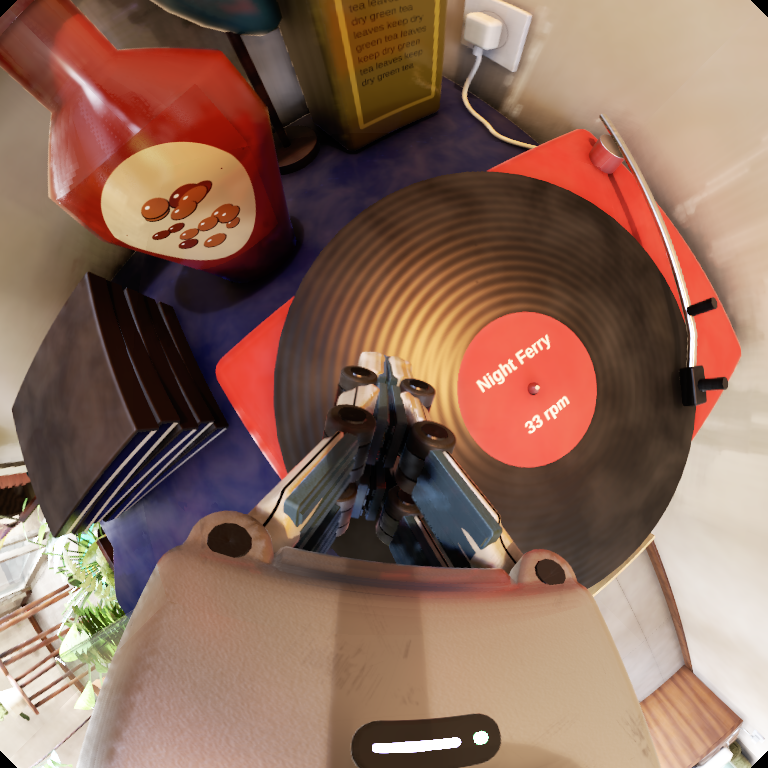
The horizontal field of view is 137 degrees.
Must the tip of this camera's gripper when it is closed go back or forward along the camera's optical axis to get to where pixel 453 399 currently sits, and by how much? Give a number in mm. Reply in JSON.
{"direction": "forward", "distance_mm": 24}

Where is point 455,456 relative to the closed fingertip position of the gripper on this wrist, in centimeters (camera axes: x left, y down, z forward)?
(-4.3, 2.6, 2.2)

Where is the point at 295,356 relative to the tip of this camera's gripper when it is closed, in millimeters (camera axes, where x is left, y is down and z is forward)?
(47, -30, 31)

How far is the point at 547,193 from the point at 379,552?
258 millimetres

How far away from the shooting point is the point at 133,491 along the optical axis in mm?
230

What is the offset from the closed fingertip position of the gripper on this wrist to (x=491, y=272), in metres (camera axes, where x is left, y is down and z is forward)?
(-0.068, -0.080, 0.026)

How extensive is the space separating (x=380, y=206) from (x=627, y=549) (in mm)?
287

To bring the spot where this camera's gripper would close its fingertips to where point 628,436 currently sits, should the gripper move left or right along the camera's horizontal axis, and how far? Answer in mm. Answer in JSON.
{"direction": "right", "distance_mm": 161}

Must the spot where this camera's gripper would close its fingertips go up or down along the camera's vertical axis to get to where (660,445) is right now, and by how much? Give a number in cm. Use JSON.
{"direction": "down", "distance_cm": 2.8}

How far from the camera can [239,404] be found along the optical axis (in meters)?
0.196

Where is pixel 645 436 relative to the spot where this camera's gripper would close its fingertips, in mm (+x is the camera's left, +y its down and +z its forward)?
(-178, 21, 13)

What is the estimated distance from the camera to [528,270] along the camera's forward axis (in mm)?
173

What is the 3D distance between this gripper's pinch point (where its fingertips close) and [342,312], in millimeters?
66

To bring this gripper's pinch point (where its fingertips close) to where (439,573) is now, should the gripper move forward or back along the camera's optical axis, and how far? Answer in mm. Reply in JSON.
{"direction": "back", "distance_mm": 95}

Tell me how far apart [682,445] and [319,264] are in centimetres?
28.2

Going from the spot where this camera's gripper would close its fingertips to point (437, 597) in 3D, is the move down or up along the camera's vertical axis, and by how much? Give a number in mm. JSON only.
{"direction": "down", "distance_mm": 20}

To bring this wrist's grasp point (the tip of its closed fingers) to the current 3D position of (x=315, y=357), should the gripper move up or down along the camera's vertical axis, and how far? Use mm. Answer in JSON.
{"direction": "up", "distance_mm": 29}

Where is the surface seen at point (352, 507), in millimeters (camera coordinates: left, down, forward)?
(11, 43, 105)

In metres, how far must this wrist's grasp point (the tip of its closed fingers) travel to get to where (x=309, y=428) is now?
0.049

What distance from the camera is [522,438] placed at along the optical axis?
0.168 meters
